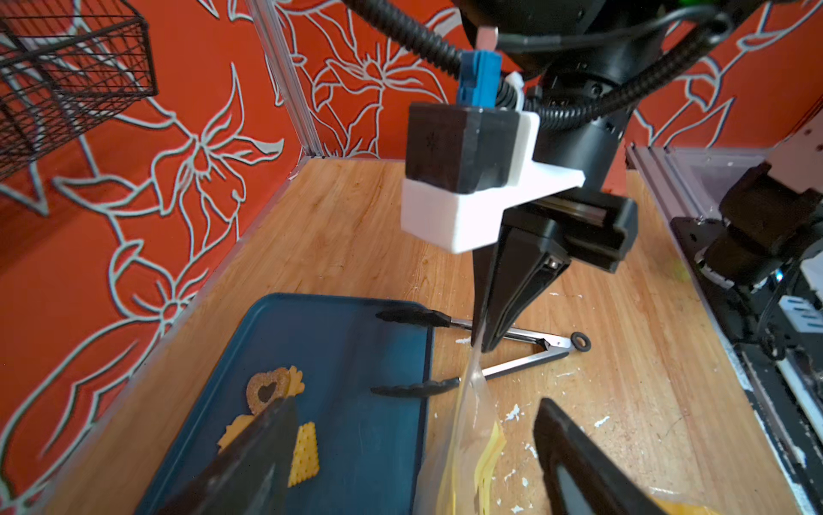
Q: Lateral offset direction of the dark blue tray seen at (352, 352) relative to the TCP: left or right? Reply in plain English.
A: The answer is left.
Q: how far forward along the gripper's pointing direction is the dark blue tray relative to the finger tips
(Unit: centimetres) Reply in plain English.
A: 21.0 centimeters or so.
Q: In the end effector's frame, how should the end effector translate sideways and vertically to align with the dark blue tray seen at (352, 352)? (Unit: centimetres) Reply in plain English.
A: It's 8.1 centimeters left and 18.8 centimeters down.
